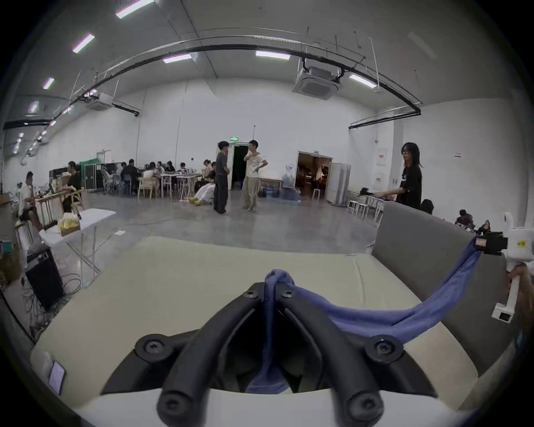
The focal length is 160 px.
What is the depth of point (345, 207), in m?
6.30
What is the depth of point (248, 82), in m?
5.42
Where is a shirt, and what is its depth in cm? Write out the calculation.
Location: (254, 160)
Opposite edges: (249, 177), (257, 152)
Span in the image = √((257 − 249)² + (177 − 152)²) = 26 px
Real span ≈ 62.2 cm
Distance from the camera = focal length × real span ÷ span in the image = 160 × 62.2 ÷ 26 = 382.8 cm
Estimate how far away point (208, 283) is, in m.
0.75
